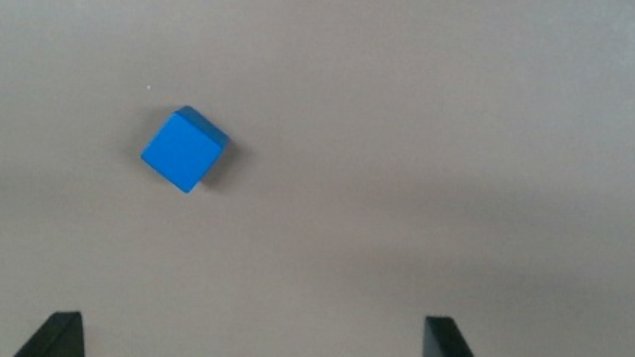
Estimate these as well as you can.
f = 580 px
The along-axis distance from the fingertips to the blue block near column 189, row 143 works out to 307mm.
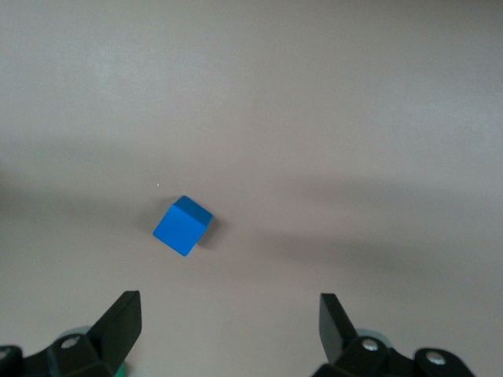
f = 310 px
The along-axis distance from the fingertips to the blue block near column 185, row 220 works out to 204mm.
